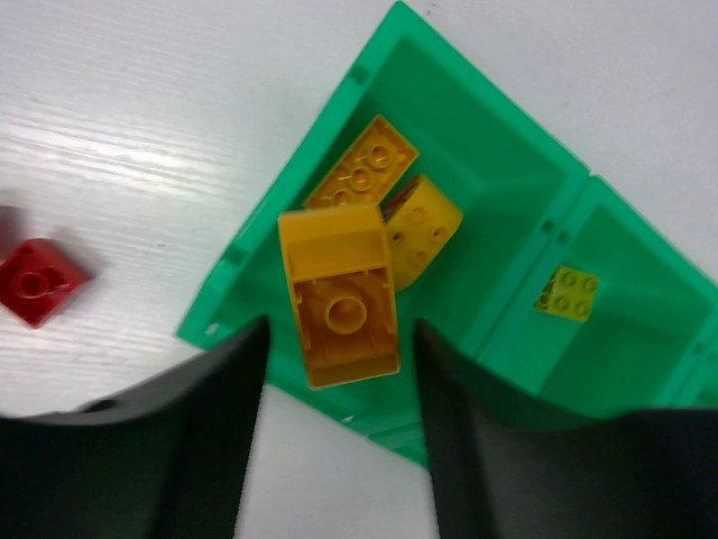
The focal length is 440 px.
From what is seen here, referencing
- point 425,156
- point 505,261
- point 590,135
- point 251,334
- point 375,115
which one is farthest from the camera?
point 590,135

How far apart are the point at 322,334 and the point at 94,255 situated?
16.0cm

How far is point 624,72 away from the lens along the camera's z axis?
0.288 m

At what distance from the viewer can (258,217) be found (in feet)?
0.568

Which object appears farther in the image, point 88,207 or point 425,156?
point 425,156

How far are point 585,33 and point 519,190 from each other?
13.3 cm

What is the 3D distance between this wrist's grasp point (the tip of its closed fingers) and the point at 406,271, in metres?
0.091

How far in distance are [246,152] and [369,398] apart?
0.151 m

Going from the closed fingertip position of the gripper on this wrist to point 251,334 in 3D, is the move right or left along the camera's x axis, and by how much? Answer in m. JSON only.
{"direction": "left", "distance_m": 0.025}

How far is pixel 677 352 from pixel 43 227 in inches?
13.54

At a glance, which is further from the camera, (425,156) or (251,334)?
(425,156)

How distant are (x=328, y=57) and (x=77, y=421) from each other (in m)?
0.234

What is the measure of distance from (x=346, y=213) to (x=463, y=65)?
92 millimetres

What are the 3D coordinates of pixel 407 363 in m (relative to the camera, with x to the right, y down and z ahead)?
(0.027, 0.049, 0.239)

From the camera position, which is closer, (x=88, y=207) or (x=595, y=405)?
(x=88, y=207)

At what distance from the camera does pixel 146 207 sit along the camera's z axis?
23.5cm

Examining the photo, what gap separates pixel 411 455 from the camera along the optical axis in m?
0.254

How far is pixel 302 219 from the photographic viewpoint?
0.456ft

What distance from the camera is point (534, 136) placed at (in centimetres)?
19.2

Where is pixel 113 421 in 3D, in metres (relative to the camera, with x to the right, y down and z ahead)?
(-0.034, 0.021, 0.061)

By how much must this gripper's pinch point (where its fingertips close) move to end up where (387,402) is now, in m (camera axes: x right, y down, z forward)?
(0.022, 0.050, 0.079)

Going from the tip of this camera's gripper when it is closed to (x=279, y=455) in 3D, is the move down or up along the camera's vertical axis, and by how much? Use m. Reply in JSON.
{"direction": "down", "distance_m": 0.096}

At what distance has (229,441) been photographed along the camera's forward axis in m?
0.106

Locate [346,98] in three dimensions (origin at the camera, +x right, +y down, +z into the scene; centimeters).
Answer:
(-0.4, -6.9, 17.3)

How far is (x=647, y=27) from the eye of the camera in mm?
288

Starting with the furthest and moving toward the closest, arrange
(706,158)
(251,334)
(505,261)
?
(706,158)
(505,261)
(251,334)

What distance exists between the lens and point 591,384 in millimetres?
272
